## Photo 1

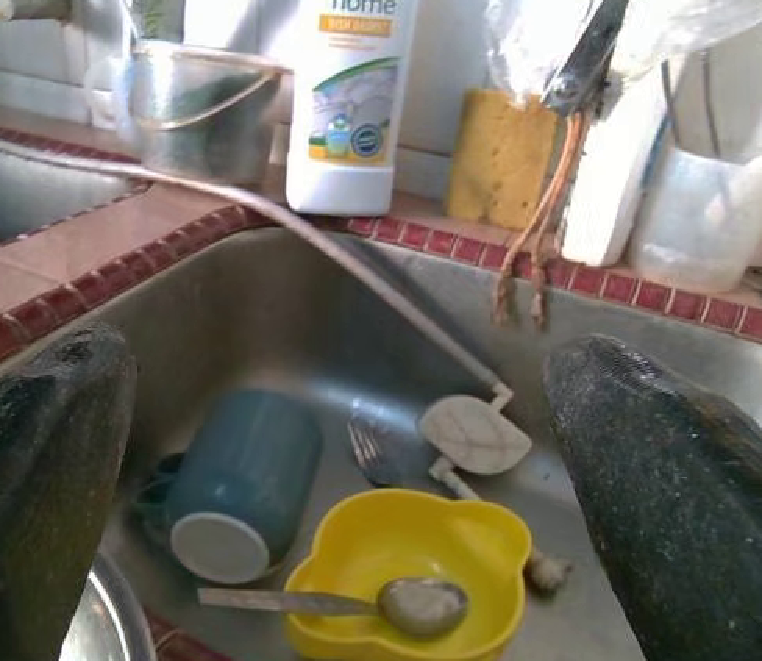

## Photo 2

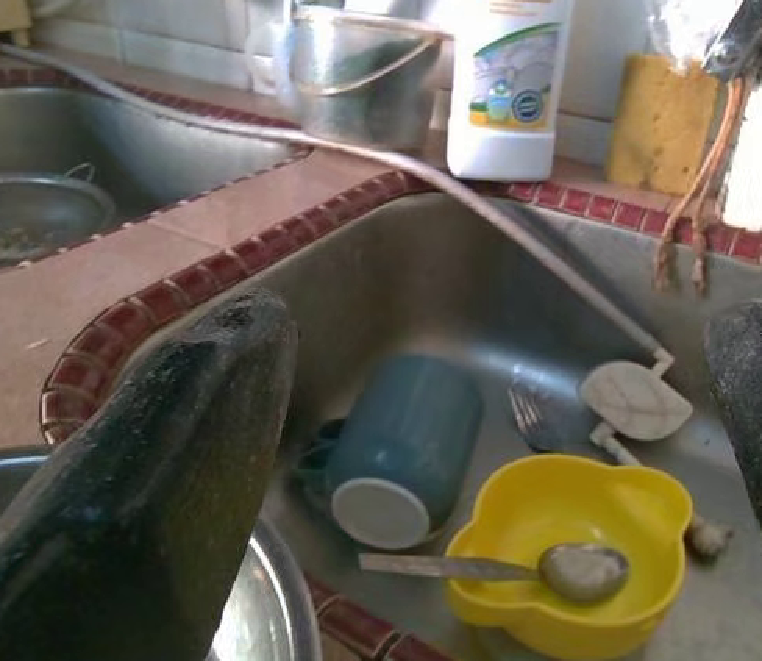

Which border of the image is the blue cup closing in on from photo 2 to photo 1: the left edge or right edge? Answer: left edge
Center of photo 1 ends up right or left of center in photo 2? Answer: right
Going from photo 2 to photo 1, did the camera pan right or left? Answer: right
